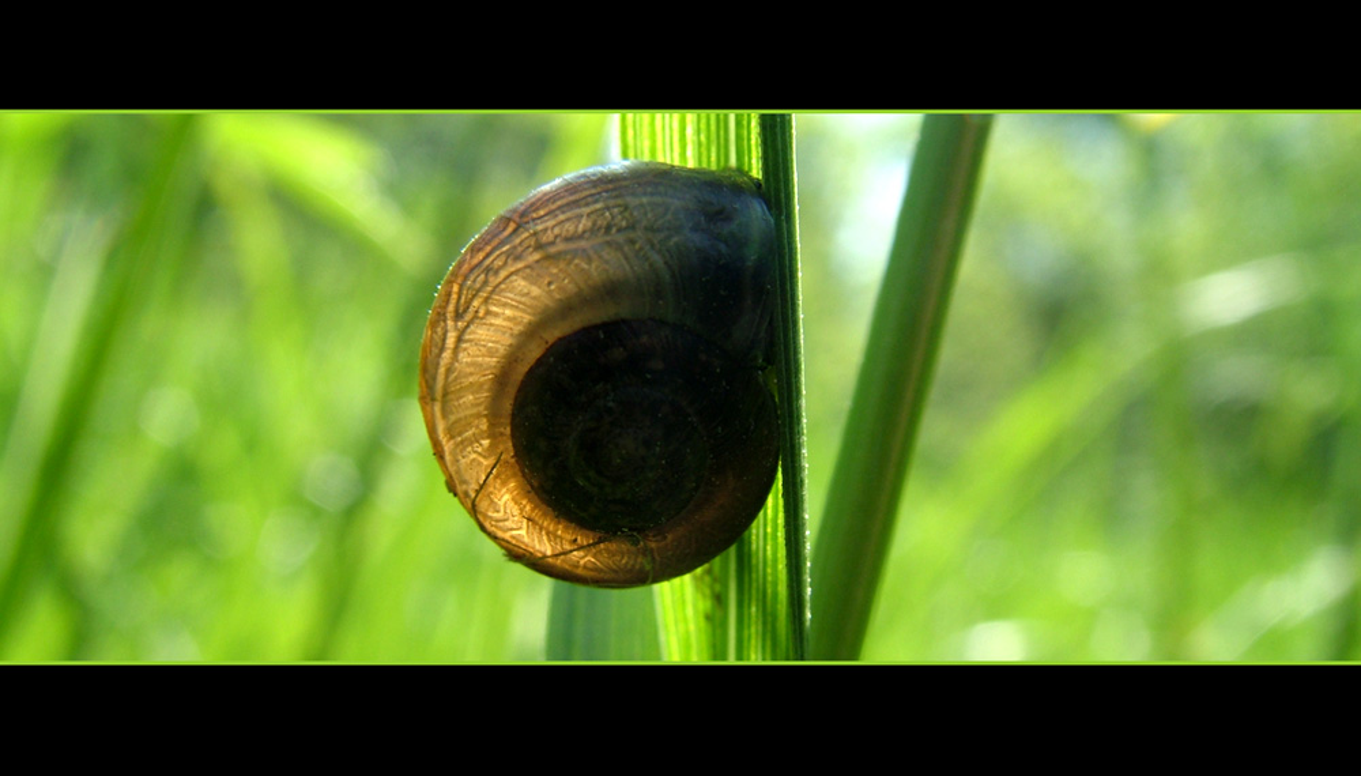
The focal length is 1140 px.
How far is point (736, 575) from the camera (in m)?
0.05
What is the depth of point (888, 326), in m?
0.04
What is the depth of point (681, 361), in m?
0.05
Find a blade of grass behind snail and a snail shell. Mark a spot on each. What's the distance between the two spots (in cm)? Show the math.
Blade of grass behind snail: at (773, 546), depth ≈ 5.0 cm
Snail shell: at (609, 370), depth ≈ 5.2 cm
Gap across the image ≈ 1.1 cm
Depth gap = 5.2 − 5.0 = 0.2 cm
Straight-line distance = √(gap across the image² + depth gap²) = √(1.1² + 0.2²) = 1.1 cm
